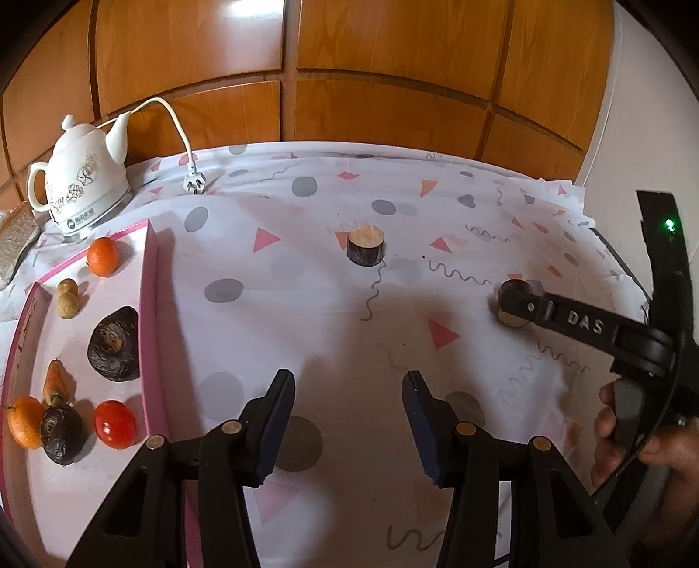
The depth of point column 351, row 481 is 11 centimeters.
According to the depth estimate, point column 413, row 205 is 32 centimeters from the camera.
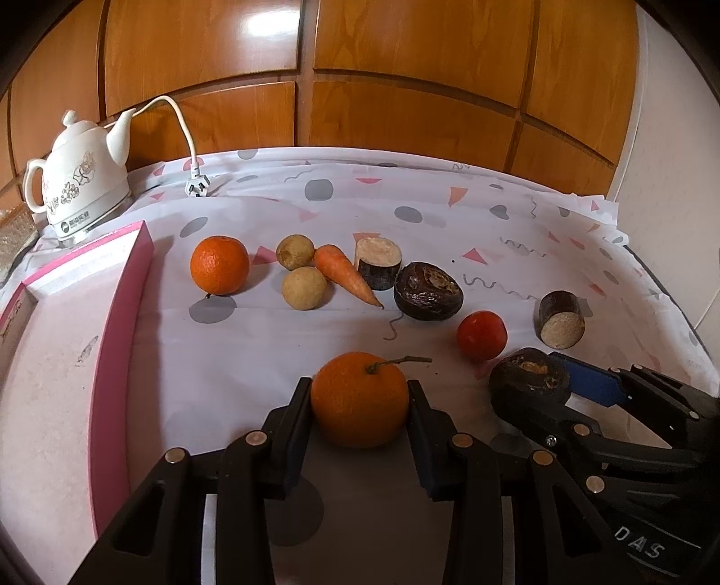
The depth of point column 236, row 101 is 30 centimeters.
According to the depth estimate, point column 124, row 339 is 11 centimeters from the camera.
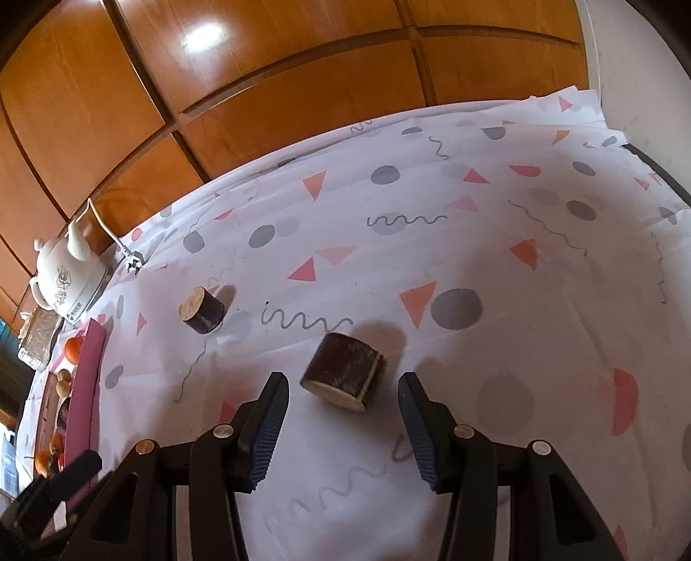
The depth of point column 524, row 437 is 9 centimeters.
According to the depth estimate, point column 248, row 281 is 23 centimeters from the camera.
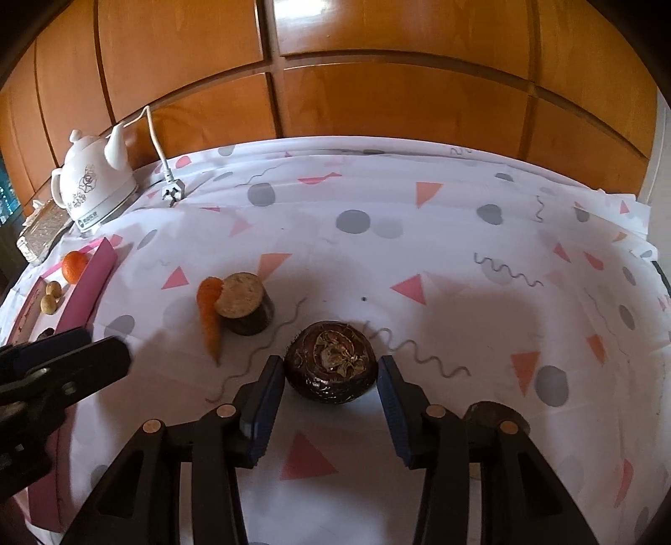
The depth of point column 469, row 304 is 15 centimeters.
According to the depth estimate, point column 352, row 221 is 22 centimeters from the camera.
